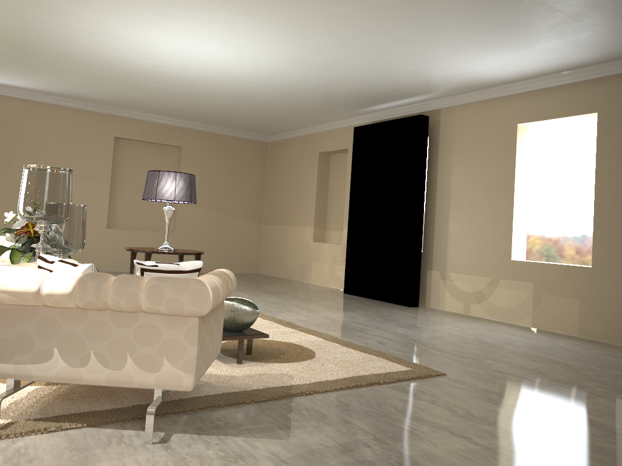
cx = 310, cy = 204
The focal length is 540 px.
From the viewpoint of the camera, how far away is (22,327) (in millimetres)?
1893

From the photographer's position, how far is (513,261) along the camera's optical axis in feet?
17.1

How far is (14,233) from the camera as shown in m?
3.21

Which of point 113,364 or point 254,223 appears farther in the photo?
point 254,223

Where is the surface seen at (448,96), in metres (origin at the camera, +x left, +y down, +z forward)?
(-1.54, -1.20, 6.00)

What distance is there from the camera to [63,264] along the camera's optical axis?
2019mm

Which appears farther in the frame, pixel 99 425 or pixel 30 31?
pixel 30 31

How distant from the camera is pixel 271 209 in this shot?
29.5 feet

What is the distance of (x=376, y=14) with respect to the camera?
155 inches

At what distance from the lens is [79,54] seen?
5.40m

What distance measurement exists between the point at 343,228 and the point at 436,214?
5.46 ft

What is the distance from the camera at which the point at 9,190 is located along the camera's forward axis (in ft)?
23.0

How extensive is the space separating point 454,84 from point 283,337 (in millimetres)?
3273

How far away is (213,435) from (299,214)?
643cm

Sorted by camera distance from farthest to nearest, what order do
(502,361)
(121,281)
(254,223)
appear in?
(254,223)
(502,361)
(121,281)

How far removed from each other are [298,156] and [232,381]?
611 centimetres

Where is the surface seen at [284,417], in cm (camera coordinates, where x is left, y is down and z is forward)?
(11, 85, 215)

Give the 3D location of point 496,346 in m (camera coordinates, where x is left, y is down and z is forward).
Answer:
(-1.36, 1.05, 3.94)

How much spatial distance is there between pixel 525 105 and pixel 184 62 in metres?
3.40

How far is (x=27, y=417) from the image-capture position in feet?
6.37

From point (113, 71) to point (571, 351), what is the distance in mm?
5191

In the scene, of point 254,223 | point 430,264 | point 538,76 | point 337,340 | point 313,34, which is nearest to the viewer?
point 337,340

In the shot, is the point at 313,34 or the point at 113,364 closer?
the point at 113,364
